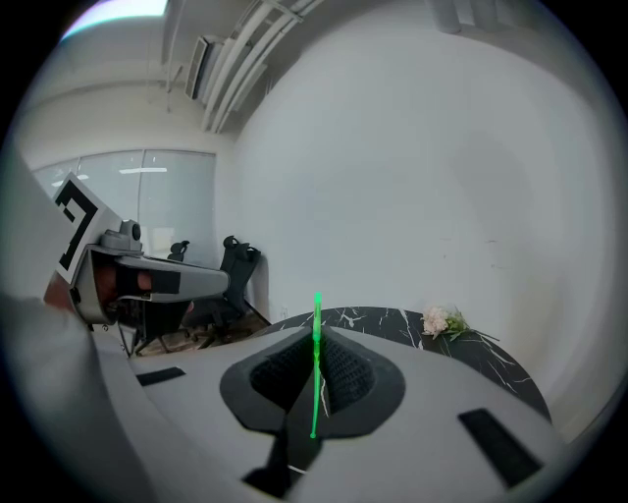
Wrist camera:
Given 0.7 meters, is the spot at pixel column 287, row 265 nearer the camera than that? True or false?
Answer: false
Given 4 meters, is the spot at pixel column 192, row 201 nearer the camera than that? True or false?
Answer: true
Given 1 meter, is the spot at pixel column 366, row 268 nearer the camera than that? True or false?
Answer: true
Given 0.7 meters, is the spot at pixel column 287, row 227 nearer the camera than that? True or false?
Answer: false
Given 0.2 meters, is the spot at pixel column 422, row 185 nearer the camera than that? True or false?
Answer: false
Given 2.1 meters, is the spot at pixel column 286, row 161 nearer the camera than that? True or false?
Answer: true
